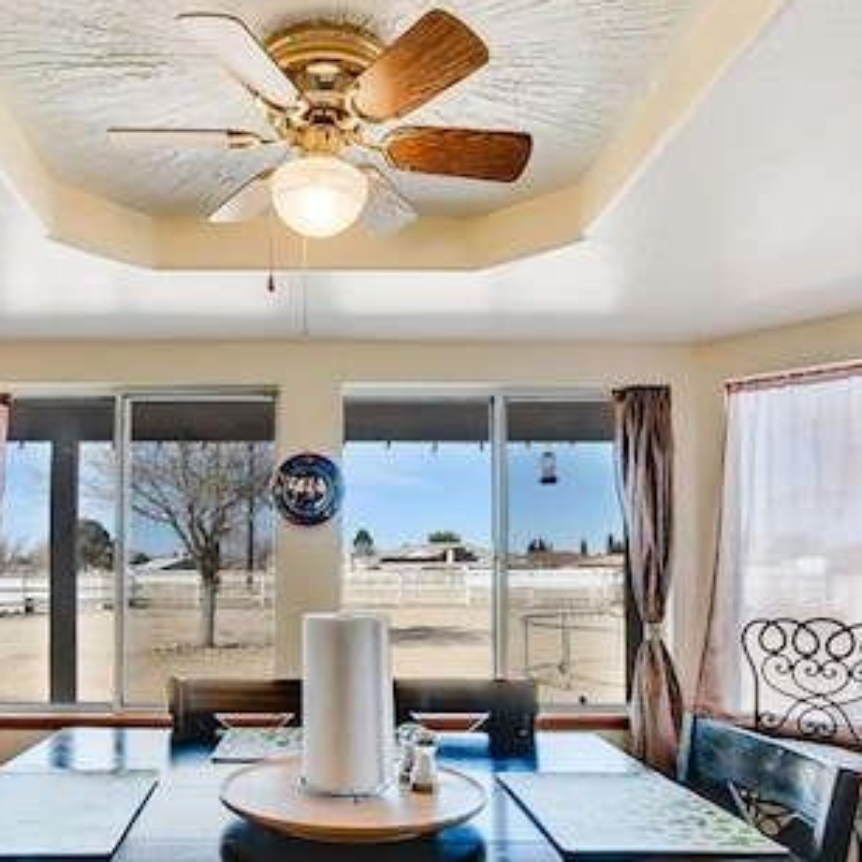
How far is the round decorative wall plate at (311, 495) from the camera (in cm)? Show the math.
Edge pixels: (306, 452), (306, 528)
Real size ~ 32.2 cm
Apparent size = 528 - 452 = 76 px
Focal length ~ 830 px
Distance from the camera = focal length * real size / apparent size = 830 * 32.2 / 76 = 351.7 cm
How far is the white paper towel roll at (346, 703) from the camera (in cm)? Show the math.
Edge pixels: (347, 611), (346, 796)
Real size ~ 34.5 cm
Apparent size = sqrt((347 - 346)**2 + (796 - 611)**2) = 185 px
Distance from the camera = focal length * real size / apparent size = 830 * 34.5 / 185 = 154.8 cm
